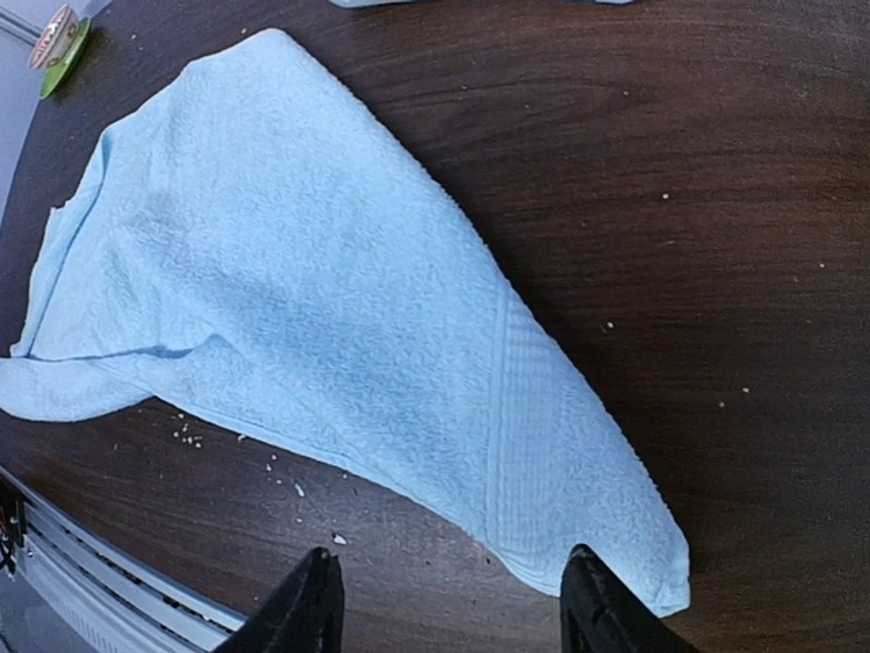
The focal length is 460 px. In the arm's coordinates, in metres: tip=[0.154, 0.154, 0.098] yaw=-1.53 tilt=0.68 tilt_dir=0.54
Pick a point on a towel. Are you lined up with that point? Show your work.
Towel: pixel (254, 265)
Spot straight below the gripper: (515, 509)
Offset right in the picture ~ -0.141 m
Offset up in the picture ~ 0.111 m
Picture right, in the arm's axes = (cos(yaw), sin(yaw)) = (cos(-1.53), sin(-1.53)) = (0.041, -0.999)
Picture up, in the arm's axes = (-sin(yaw), cos(yaw)) = (0.999, 0.041)
Move = offset right * picture right + offset up * picture up = -0.141 * (0.041, -0.999) + 0.111 * (0.999, 0.041) = (0.105, 0.145) m
Goal = tip + move = (0.154, 0.154) + (0.105, 0.145) = (0.259, 0.299) m
Distance to move = sqrt(0.105**2 + 0.145**2) = 0.179 m
Lined up (within 0.02 m)? 0.179 >= 0.02, so no
